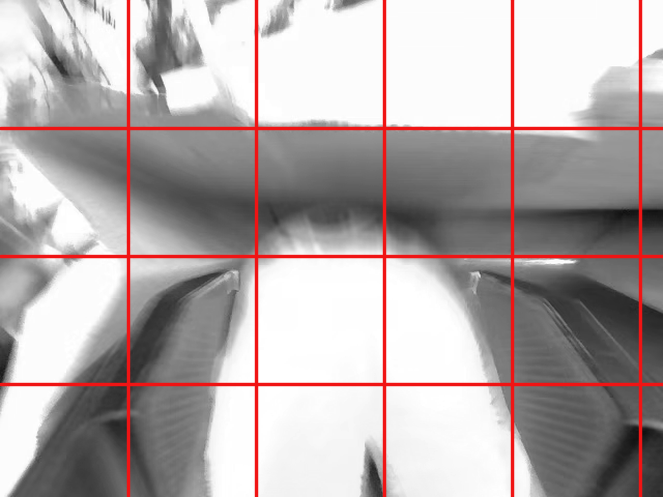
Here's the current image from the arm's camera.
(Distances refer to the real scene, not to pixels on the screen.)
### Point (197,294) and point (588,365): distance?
6.7 cm

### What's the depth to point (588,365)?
6.2 cm

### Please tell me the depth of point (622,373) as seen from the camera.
6.0 cm

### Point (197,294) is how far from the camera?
7.7 cm

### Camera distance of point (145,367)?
6.1 cm

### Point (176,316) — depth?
7.0 cm

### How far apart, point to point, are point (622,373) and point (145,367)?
7.1 cm

